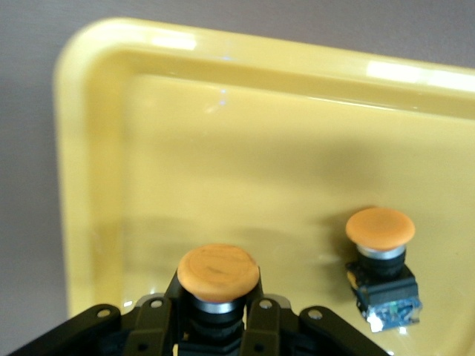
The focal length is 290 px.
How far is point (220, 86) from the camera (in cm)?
17.0
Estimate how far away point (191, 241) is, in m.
0.200
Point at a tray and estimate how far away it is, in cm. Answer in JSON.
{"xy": [202, 136], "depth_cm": 17.8}
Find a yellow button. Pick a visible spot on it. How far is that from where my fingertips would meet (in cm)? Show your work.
Where the fingertips would meet: pixel (220, 283), depth: about 16.4 cm
Yellow button: pixel (218, 272), depth: about 13.0 cm
Ahead = object depth - fingertip depth = 13.0 - 16.4 = -3.4 cm
Right of the fingertips: about 0.1 cm
Down from the fingertips: about -1.8 cm
Total distance = sqrt(ahead^2 + right^2 + down^2) = sqrt((-3.4)^2 + 0.1^2 + (-1.8)^2) = 3.8 cm
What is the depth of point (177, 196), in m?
0.190
